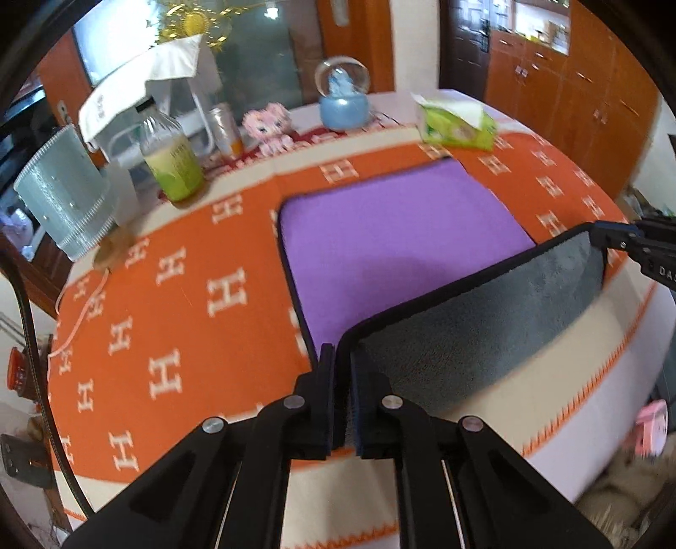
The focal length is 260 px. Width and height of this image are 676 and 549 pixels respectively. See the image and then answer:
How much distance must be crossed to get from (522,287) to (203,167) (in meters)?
0.55

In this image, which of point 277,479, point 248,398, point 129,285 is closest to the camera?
point 277,479

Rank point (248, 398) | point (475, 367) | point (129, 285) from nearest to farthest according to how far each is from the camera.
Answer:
point (475, 367), point (248, 398), point (129, 285)

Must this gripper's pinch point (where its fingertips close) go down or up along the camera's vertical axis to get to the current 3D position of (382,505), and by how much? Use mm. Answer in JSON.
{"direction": "down", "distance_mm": 132}

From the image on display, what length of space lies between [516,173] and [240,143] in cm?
50.5

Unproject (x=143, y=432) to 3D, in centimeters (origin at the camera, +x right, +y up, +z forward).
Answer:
(-20.2, -15.3, 18.3)

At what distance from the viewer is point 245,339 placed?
9.17 inches

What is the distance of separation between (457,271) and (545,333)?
10.9cm

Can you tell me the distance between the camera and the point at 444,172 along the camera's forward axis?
322 millimetres

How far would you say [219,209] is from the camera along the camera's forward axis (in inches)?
13.62

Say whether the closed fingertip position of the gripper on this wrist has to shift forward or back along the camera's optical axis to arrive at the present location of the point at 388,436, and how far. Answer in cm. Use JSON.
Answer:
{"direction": "back", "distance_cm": 6.6}

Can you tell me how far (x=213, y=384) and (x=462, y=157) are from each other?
0.47m

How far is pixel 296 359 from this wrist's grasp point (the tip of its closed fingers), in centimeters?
9.8

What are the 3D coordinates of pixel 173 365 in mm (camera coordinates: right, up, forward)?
(-168, -83, 223)

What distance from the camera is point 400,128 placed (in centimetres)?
42.9

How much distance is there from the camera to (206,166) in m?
0.44

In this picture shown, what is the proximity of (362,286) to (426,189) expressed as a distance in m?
0.17

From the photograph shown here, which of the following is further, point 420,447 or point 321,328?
point 321,328

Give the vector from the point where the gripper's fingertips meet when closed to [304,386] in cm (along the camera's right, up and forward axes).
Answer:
(-1.1, 0.0, -4.6)

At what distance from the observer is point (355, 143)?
0.40 meters

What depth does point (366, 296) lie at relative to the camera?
0.24 meters

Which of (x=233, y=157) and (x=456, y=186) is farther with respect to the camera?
(x=233, y=157)

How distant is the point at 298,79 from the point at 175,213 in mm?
513

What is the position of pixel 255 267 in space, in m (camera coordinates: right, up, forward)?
(-0.089, 0.021, 0.278)

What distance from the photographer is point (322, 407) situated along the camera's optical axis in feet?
0.25

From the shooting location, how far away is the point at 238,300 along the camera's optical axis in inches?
10.12
